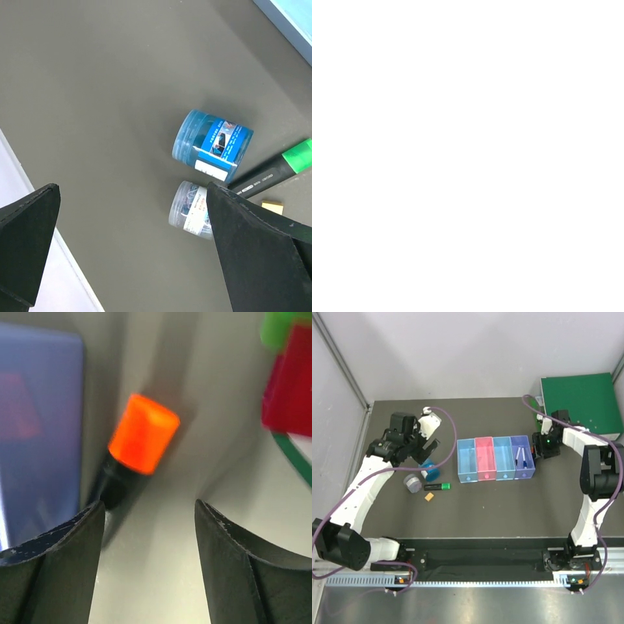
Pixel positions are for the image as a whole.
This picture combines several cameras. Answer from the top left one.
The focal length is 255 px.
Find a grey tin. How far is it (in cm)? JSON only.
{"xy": [195, 209], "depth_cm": 29.3}
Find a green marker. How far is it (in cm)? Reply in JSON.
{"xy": [282, 167], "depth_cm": 28.2}
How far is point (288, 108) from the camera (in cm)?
28.3
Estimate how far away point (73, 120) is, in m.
0.42
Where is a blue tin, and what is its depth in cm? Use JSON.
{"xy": [213, 144], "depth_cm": 26.5}
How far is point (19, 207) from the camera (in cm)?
10.5
